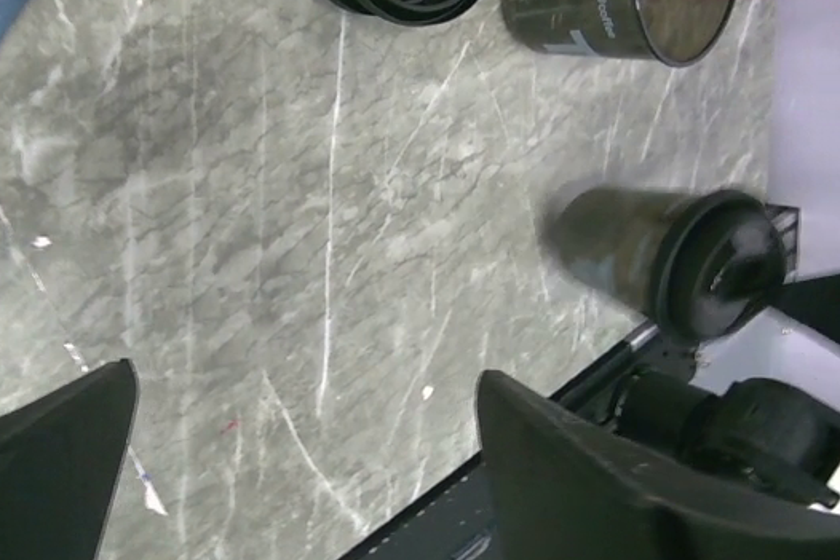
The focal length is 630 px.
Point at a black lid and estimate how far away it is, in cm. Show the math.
Location: (719, 268)
Opposite edges: (655, 314), (770, 222)
Span in pixels = √((770 − 655)² + (314 − 222)²) = 147 px
True span ≈ 7.7 cm
Depth = focal length × true span / span in pixels = 630 × 7.7 / 147 = 33.0 cm
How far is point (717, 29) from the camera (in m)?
0.314
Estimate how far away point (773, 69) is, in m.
0.537
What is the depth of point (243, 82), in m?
0.284
